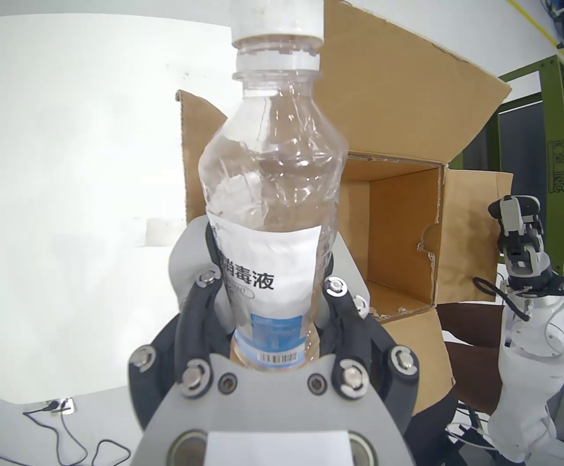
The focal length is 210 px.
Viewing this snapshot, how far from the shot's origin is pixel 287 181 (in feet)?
0.220

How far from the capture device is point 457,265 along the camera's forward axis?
13.36 inches

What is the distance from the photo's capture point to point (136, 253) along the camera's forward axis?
0.328 m

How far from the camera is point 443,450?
0.994 m

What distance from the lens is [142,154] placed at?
0.319 m

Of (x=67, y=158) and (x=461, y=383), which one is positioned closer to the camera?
(x=67, y=158)

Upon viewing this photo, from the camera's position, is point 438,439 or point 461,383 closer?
point 461,383

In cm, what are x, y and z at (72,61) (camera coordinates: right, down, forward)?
(-29.7, -25.4, 27.2)

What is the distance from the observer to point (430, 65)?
0.605 ft

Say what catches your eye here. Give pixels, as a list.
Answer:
- clear plastic bottle (272, 177)

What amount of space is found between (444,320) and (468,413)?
77.0 centimetres

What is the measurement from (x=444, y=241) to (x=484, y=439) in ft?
4.861

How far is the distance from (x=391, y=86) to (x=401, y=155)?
0.113 meters

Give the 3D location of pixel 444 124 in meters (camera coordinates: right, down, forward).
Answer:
(0.213, -0.139, 0.250)

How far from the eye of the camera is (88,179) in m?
0.297

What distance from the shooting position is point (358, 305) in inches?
3.41

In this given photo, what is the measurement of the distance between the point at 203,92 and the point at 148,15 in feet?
0.489

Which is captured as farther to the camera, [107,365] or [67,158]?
[107,365]
